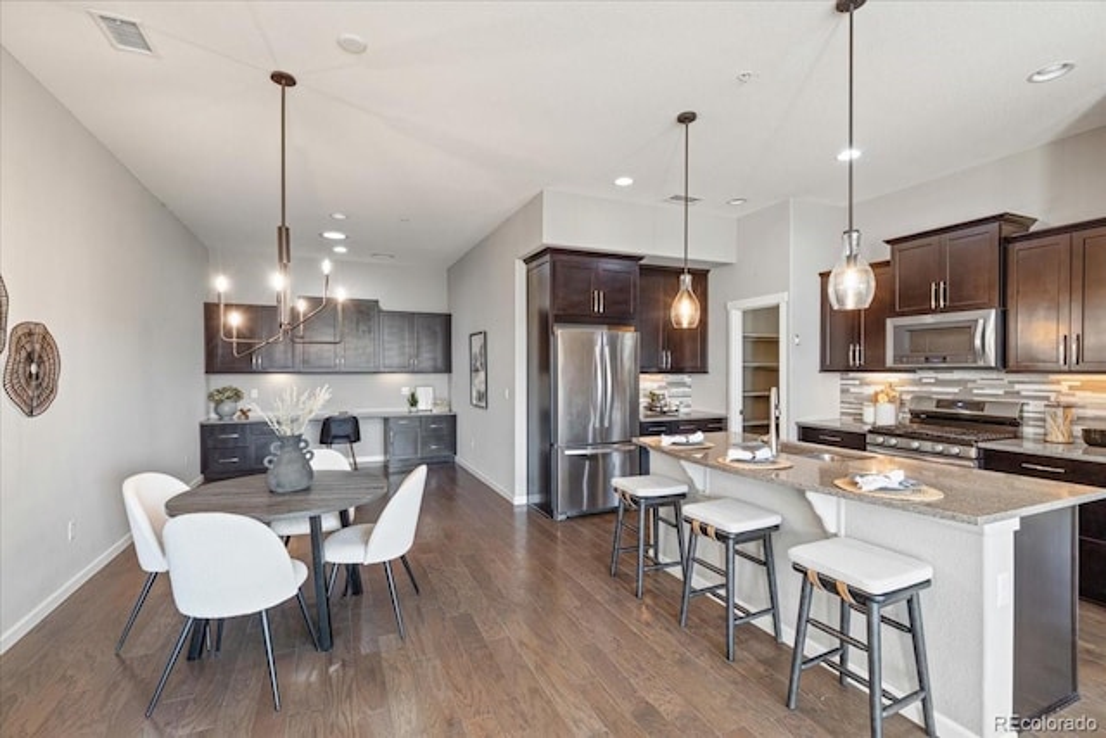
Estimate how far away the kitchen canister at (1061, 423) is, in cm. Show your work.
Edge pixels: (1059, 402), (1059, 443)
Real size: about 27.5 cm
Apparent size = 443 - 402 = 41 px
Focal length: about 530 px
Depth = focal length * real size / apparent size = 530 * 27.5 / 41 = 355.5 cm
